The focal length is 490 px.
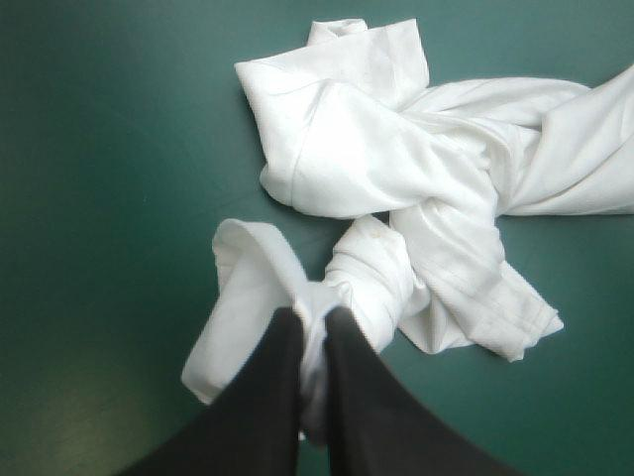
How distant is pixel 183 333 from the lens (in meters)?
0.31

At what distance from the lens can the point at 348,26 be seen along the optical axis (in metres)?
0.33

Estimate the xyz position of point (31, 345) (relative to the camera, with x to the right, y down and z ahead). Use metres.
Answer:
(-0.172, 0.081, 0.302)

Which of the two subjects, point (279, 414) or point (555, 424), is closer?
point (279, 414)

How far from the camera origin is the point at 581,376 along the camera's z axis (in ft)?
1.08

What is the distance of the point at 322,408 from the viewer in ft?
0.33

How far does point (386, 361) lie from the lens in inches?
12.66

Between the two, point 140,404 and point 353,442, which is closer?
point 353,442

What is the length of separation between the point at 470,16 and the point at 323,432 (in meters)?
0.34

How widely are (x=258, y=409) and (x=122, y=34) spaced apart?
323mm

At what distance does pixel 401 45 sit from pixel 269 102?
0.331 ft

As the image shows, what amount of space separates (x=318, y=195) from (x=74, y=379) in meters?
0.19

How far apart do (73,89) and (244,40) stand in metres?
0.12

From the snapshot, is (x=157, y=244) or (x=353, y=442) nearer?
(x=353, y=442)

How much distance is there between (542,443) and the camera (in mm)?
323

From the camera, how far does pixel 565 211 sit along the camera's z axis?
0.33 m

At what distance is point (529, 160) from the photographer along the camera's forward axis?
0.31m

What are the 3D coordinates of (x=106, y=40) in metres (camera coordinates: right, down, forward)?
(-0.139, -0.117, 0.332)

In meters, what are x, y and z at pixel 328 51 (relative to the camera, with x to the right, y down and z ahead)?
(0.010, -0.102, 0.309)

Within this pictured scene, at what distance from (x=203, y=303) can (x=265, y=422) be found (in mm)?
251

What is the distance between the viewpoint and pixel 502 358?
32.4cm
